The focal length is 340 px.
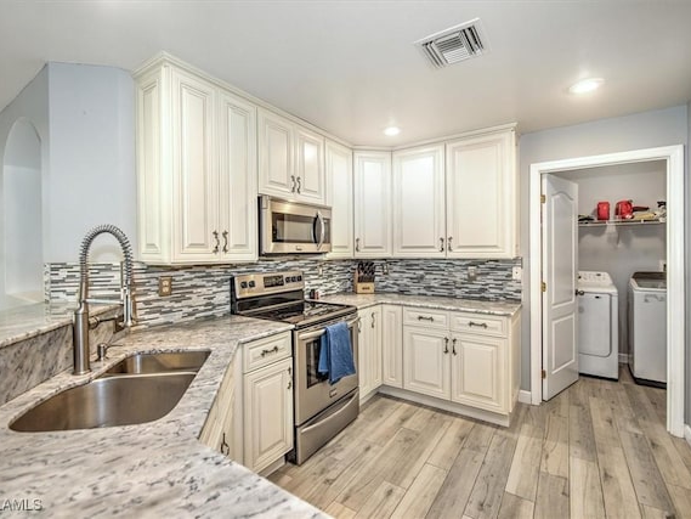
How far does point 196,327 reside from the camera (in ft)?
6.66

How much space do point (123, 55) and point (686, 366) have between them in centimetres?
398

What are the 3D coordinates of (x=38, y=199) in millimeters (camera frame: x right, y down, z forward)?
(-2275, -440, 2522)

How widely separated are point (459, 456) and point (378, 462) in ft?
1.79

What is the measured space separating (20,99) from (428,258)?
3.17 m

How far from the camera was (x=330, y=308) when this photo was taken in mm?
2621

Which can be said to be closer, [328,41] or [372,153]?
[328,41]

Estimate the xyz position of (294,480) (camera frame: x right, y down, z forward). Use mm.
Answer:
(-300, 1299, 1998)

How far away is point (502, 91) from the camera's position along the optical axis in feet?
7.09

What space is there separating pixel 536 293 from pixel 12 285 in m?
4.15

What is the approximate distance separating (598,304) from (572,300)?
1.75ft

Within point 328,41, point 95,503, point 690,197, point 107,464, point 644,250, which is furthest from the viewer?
point 644,250

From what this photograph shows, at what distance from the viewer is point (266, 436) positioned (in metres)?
1.94

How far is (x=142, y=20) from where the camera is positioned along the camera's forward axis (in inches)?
58.0

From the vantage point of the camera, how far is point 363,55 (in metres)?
1.74

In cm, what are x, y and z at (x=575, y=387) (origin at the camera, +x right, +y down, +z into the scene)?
(226, 125, 334)

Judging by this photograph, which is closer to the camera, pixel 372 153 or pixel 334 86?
pixel 334 86

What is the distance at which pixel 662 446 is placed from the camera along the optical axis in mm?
2281

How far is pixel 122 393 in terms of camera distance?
1.31 m

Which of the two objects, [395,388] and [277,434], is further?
[395,388]

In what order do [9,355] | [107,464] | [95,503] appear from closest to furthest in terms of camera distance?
1. [95,503]
2. [107,464]
3. [9,355]

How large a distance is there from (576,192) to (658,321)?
148 cm

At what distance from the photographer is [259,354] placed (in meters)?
1.89
